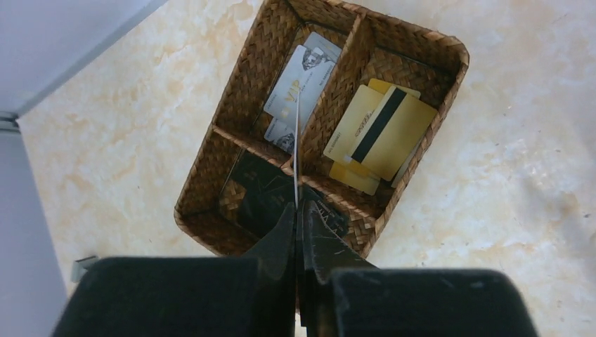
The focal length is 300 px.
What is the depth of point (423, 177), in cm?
30.9
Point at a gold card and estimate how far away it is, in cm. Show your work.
Pixel: (388, 138)
Endpoints: (369, 167), (414, 98)
Size in the image = √((414 - 369)² + (167 - 98)²) = 82 px
True size ≈ 8.4 cm
Distance = focal length × true size / size in the image = 300 × 8.4 / 82 = 30.7 cm
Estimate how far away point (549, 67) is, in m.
0.272
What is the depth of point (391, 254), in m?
0.319
